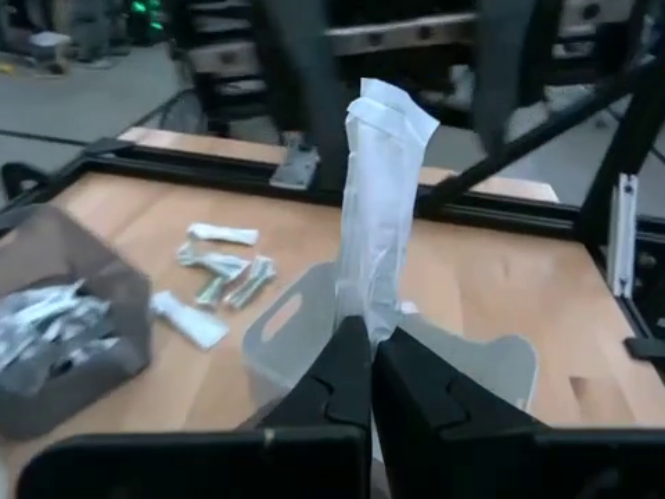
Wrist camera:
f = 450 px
Operator: Can you tell how far the pale tray located at x=485, y=363 is from the camera?
(1) 15 inches
(2) 41 inches
(3) 24 inches
Robot: (1)
Operator: Quick check: how far is the spot at x=619, y=65 from the pale tray located at x=485, y=363?
(1) 10 inches
(2) 5 inches
Robot: (1)
Operator: What's the depth to the spot at x=438, y=39?
(1) 10 inches
(2) 7 inches
Robot: (2)
Operator: What's the distance to the spot at x=132, y=99 from the camera position?
(1) 133 inches
(2) 95 inches
Robot: (1)
Operator: In terms of distance from the camera, does the spot at x=619, y=65 exceed the spot at x=17, y=259?
(1) No
(2) Yes
Robot: (1)
